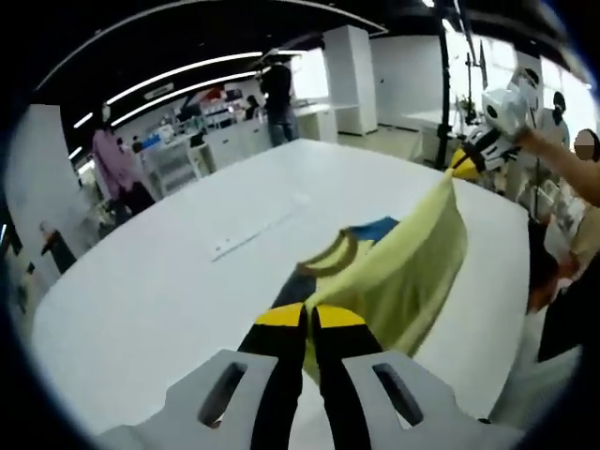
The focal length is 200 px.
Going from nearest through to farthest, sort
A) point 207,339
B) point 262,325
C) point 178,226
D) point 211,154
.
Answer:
point 262,325
point 207,339
point 178,226
point 211,154

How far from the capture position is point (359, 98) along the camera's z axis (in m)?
3.629

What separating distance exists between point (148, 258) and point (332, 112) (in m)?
3.133

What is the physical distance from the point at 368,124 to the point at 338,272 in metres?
4.565

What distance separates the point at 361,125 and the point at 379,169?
3.725m

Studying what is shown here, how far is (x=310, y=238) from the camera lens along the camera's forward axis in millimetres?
412

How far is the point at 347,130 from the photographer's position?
13.135 ft

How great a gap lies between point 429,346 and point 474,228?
0.313 m

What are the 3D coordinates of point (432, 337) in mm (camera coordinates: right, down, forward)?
(174, 164, 203)

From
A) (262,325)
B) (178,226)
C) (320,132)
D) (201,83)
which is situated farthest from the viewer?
(201,83)

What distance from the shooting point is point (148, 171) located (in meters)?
1.604

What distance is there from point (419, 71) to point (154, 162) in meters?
5.097

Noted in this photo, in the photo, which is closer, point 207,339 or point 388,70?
point 207,339

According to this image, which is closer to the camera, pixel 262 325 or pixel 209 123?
pixel 262 325

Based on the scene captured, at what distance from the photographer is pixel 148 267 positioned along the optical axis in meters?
0.390

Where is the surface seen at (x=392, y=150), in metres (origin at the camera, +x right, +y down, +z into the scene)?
(1.405, -1.174, 2.994)

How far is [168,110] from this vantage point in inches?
162.79

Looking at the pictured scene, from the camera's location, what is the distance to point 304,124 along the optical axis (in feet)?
9.174

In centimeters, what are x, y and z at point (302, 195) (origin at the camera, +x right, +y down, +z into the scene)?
(-1.8, -7.1, 56.2)

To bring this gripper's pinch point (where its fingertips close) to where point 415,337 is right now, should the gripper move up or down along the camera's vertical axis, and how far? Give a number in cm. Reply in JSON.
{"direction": "down", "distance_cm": 11.1}

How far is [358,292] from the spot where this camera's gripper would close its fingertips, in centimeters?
3.9

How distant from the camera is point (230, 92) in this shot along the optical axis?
13.668 feet

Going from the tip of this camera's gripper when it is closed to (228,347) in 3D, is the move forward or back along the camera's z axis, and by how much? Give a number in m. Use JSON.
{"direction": "forward", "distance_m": 0.110}

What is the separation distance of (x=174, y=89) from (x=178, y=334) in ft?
21.589

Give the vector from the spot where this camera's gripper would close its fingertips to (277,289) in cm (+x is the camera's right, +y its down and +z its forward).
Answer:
(-4.9, 6.6, 19.5)

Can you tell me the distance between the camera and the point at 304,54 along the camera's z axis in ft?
13.130
